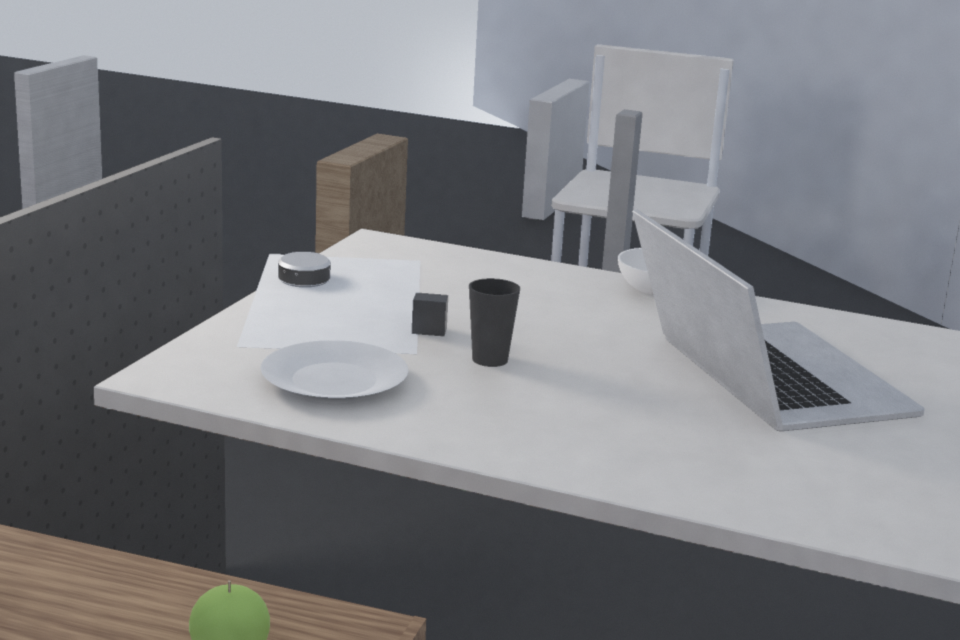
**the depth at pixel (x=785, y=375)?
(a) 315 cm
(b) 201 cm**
(b) 201 cm

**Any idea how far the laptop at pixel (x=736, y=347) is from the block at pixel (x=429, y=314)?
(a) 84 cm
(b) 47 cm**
(b) 47 cm

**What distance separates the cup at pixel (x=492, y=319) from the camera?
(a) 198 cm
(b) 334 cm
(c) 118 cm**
(a) 198 cm

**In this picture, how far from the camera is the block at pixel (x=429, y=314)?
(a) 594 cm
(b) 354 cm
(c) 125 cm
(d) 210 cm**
(d) 210 cm

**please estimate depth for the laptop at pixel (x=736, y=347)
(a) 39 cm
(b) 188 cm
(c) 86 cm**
(b) 188 cm

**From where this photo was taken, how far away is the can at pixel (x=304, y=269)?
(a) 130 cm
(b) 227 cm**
(b) 227 cm

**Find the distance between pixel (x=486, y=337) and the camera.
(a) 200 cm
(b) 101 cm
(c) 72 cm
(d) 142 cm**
(a) 200 cm

